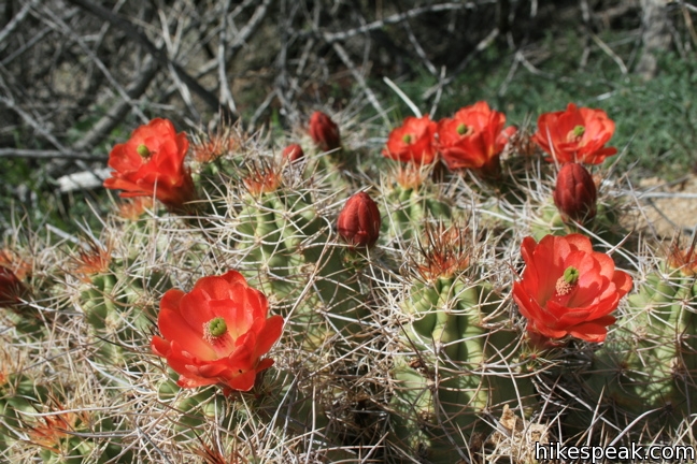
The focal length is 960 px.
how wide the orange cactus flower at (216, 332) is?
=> Around 5.2 cm
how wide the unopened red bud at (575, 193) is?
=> Around 2.1 cm
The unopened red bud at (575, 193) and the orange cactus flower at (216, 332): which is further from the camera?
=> The unopened red bud
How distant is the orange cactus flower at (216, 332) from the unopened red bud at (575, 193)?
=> Around 19.4 cm
